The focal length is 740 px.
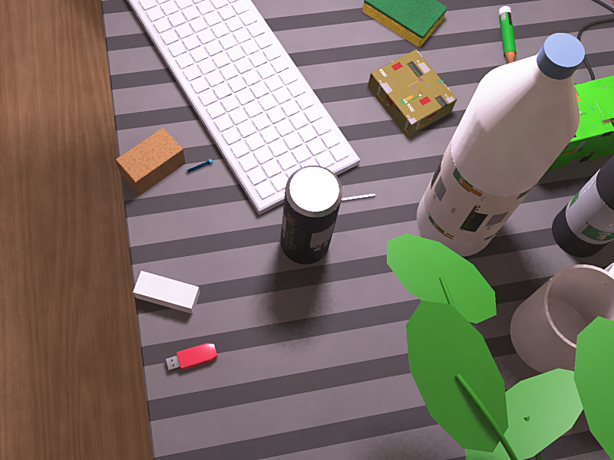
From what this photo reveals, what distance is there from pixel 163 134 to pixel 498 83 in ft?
1.226

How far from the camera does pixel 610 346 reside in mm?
458

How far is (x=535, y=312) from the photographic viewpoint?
27.88 inches

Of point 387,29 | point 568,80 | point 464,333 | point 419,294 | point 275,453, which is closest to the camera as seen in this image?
point 464,333

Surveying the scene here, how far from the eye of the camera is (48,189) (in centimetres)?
164.7

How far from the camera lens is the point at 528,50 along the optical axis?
3.017ft

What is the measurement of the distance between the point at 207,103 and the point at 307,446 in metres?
0.390

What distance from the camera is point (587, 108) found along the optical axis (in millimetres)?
810

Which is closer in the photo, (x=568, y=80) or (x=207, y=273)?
(x=568, y=80)

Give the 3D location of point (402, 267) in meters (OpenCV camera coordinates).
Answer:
(0.077, 0.031, 0.597)

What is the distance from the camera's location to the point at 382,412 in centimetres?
73.6

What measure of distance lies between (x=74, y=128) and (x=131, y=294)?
0.432 meters

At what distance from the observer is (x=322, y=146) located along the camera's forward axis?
82.8 cm

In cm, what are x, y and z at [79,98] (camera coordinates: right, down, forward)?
(-53.6, -31.0, 174.2)

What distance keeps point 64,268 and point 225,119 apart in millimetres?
883

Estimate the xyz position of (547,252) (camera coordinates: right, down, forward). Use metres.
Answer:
(0.265, 0.025, 0.815)

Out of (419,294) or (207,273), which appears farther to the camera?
(207,273)

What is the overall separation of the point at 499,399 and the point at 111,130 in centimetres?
140.8

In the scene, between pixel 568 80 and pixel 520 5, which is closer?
pixel 568 80

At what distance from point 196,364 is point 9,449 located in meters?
0.888

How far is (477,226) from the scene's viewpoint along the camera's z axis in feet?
2.390

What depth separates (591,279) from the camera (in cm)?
72.4

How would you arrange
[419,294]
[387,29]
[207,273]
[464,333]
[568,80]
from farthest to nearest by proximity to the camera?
[387,29]
[207,273]
[419,294]
[568,80]
[464,333]
